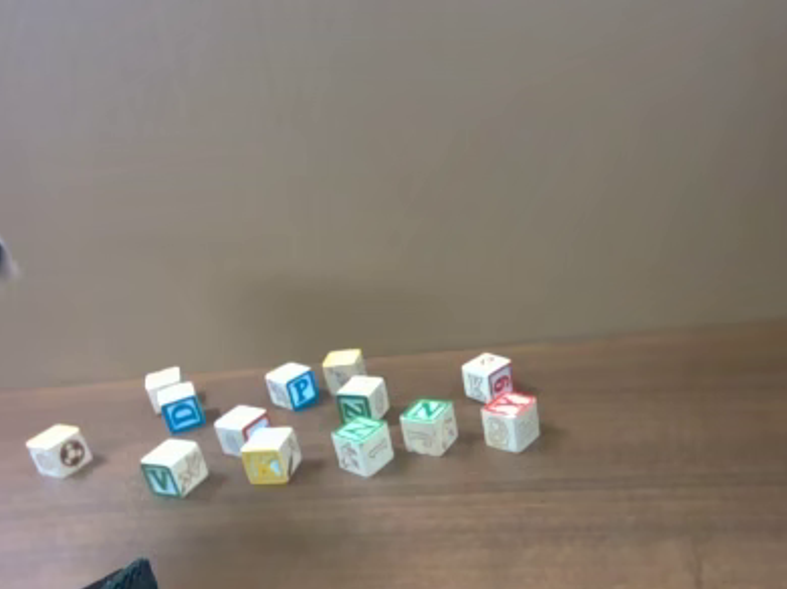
Grasp planning: width of the pale cube at [362, 440], in centimeters? Answer in JSON.
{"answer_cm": 3.8}

Which is further into the scene, the pale cube at [362, 440] or the blue-faced cube at [289, 382]? Answer in JSON.
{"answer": "blue-faced cube"}

Range to the white cube at [57, 446], in centimeters? Answer in JSON.
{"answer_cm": 51.7}

